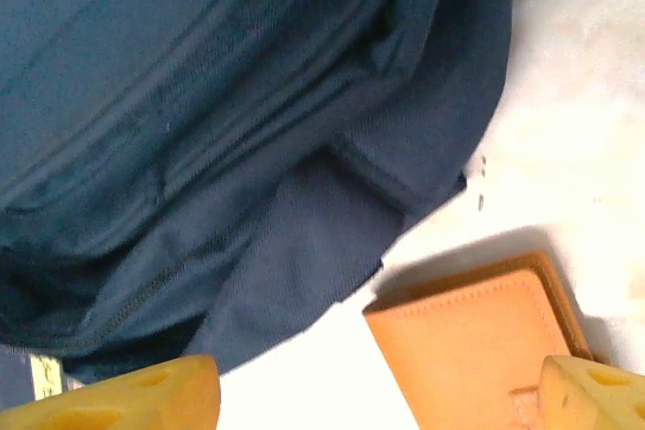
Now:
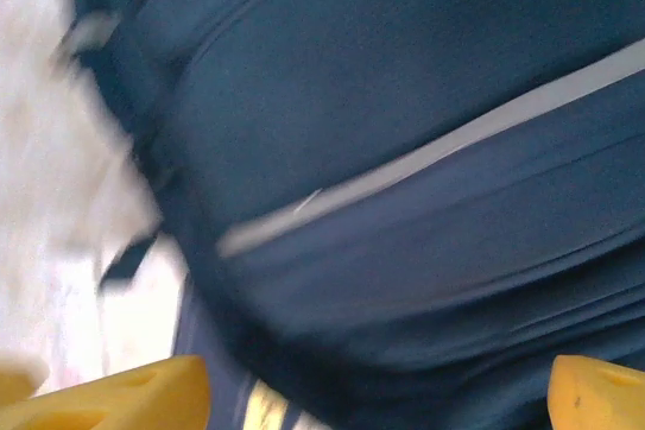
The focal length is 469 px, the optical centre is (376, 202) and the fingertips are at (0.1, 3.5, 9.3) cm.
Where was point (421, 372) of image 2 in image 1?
[104, 255]
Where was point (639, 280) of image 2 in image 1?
[253, 100]
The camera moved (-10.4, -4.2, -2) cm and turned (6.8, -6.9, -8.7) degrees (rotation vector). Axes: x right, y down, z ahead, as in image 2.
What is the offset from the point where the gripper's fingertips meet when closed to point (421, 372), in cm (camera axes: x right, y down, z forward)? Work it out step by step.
Same point in image 1: (104, 255)
Lens distortion: small
With the camera's turn undone = (104, 255) rotated by (-6.8, 6.9, 8.7) degrees = (163, 271)
Disparity in x = 163 − 421 = -258 px
Pixels from centre = 163 − 376 = -213 px
Depth = (focal length × move right − pixels from centre × move ahead) ÷ disparity = (469 × (-10.4) − (-213) × (-2)) ÷ (-258) = (-4877.6 − 426) ÷ (-258) = -5303.6 ÷ (-258) = 20.6 cm
Right of the camera = (x − centre x) × depth ÷ focal length = (421 − 376) × 20.6 ÷ 469 = 2.0 cm
Down from the camera = (y − centre y) × depth ÷ focal length = (372 − 202) × 20.6 ÷ 469 = 7.5 cm
From the fingertips = (right, down, depth) − fingertips = (2.0, 7.5, 20.6) − (0.1, 3.5, 9.3) = (1.9, 4.0, 11.3) cm
Is that point where the fingertips would close? no
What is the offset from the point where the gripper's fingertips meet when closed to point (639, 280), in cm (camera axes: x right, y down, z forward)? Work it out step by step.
Same point in image 1: (253, 100)
Lens distortion: small
With the camera's turn undone = (253, 100) rotated by (-6.8, 6.9, 8.7) degrees = (325, 146)
Disparity in x = 325 − 639 = -314 px
Pixels from centre = 325 − 376 = -51 px
Depth = (focal length × move right − pixels from centre × move ahead) ÷ disparity = (469 × (-10.4) − (-51) × (-2)) ÷ (-314) = (-4877.6 − 102) ÷ (-314) = -4979.6 ÷ (-314) = 15.9 cm
Right of the camera = (x − centre x) × depth ÷ focal length = (639 − 376) × 15.9 ÷ 469 = 8.9 cm
Down from the camera = (y − centre y) × depth ÷ focal length = (280 − 202) × 15.9 ÷ 469 = 2.6 cm
From the fingertips = (right, down, depth) − fingertips = (8.9, 2.6, 15.9) − (0.1, 3.5, 9.3) = (8.8, -0.9, 6.6) cm
Is that point where the fingertips would close? no
